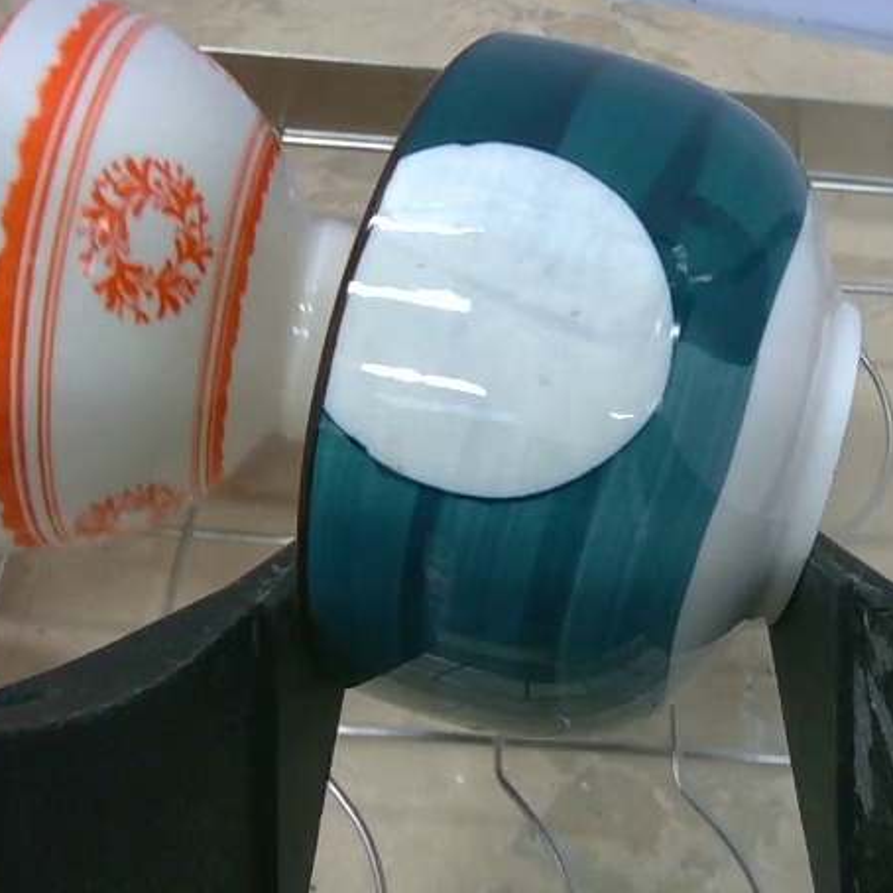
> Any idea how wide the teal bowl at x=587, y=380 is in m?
0.06
